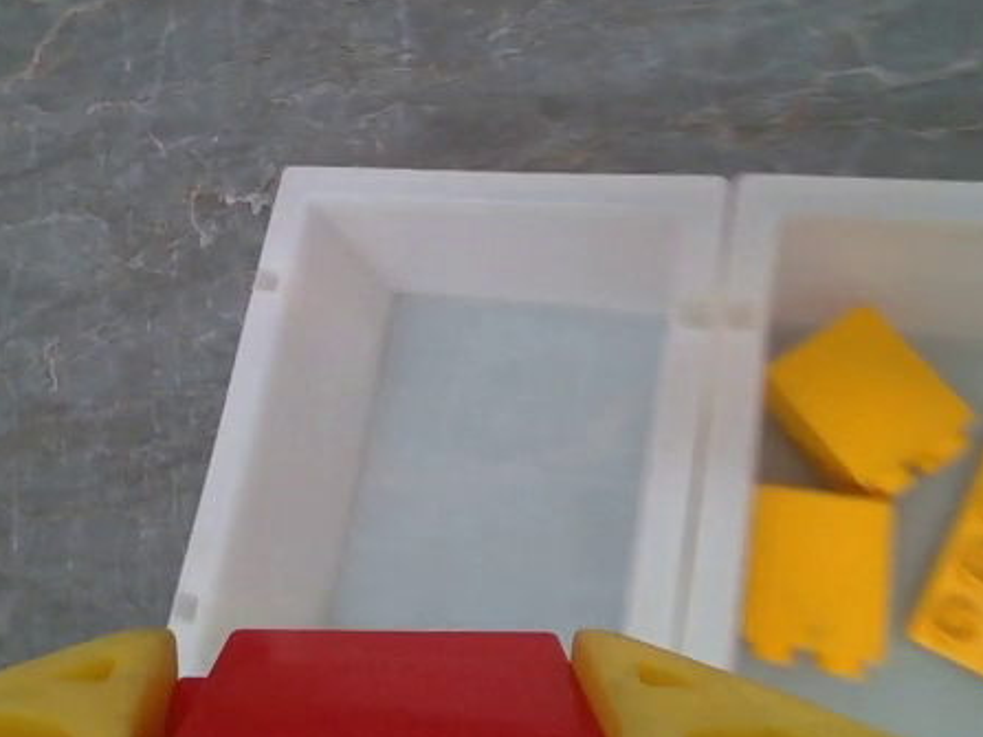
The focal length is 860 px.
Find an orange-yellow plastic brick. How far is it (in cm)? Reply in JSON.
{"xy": [863, 403], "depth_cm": 21.6}
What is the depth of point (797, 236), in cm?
19.7
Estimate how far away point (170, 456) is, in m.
0.33
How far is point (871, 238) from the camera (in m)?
0.19
